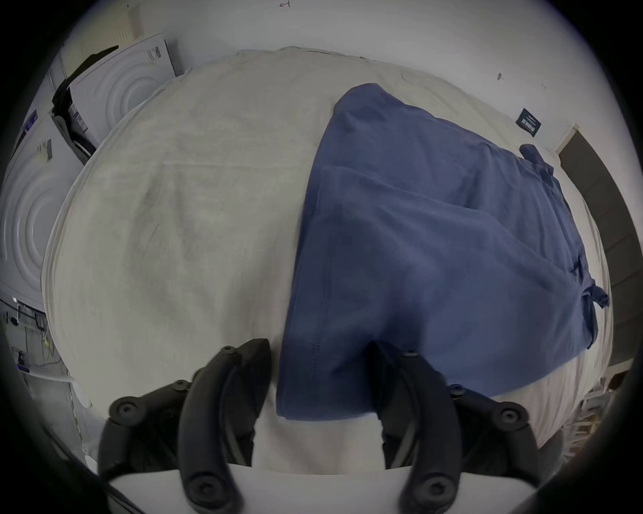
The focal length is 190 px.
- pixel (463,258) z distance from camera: 0.162 m.
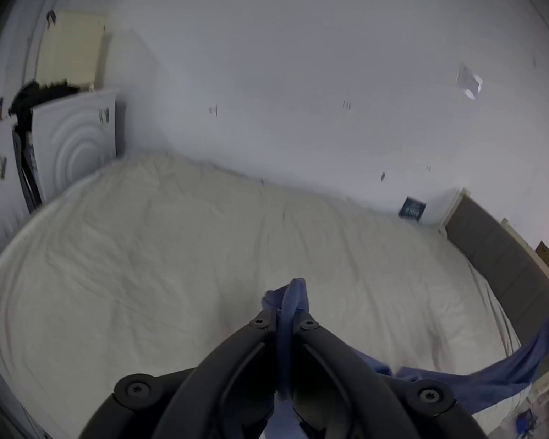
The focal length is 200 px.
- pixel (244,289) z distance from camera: 0.432 m.
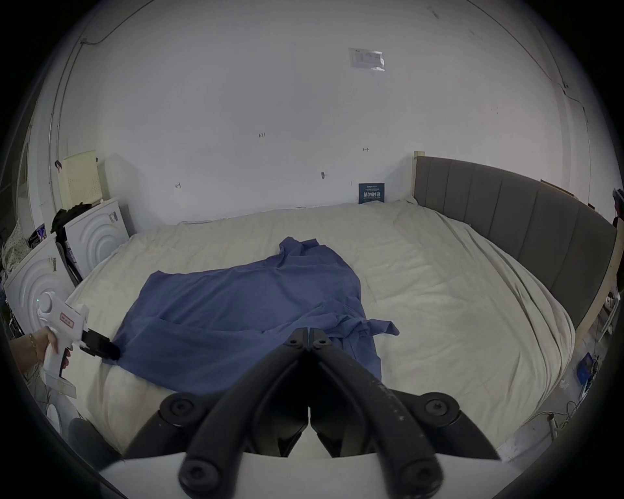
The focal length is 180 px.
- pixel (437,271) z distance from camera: 0.424 m.
